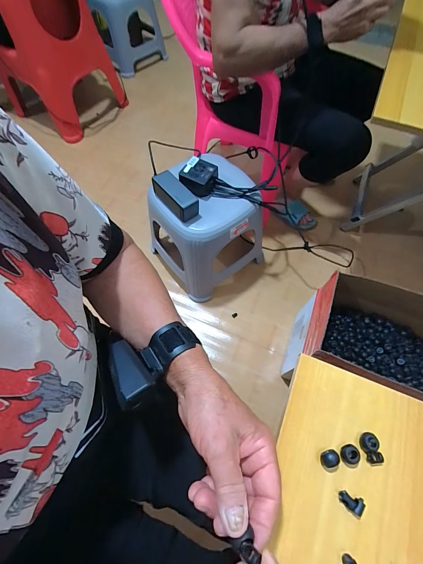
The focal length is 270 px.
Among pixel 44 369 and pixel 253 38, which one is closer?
pixel 44 369

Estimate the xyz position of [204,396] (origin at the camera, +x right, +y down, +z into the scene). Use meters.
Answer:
(-0.006, 0.100, 0.236)

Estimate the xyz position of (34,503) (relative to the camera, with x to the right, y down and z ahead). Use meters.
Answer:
(-0.156, 0.195, 0.238)

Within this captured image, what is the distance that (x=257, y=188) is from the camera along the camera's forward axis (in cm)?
66.5

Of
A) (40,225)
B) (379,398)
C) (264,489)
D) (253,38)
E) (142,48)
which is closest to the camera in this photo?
(40,225)

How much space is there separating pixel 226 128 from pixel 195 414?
0.791 meters

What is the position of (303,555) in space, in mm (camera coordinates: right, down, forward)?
(83, 249, 246)

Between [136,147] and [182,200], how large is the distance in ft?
2.356

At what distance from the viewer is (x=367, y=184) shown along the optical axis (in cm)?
104.7

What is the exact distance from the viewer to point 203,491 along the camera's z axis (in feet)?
0.721

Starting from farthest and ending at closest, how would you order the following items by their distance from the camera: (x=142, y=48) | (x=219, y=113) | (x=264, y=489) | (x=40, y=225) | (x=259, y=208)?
(x=142, y=48), (x=219, y=113), (x=259, y=208), (x=264, y=489), (x=40, y=225)

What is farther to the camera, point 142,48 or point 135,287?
point 142,48

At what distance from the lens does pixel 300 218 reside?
3.179ft

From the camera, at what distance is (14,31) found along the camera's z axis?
0.899m

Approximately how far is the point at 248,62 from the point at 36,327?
0.625 meters

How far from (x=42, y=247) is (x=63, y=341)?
7.6cm

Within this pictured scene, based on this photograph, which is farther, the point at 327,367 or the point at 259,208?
the point at 259,208

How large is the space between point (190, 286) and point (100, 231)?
579 millimetres

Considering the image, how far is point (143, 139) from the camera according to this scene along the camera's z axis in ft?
3.841

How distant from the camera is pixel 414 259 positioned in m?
0.928

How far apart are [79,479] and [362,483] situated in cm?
29.4

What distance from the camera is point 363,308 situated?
67.4 cm

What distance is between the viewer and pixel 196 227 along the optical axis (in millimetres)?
659
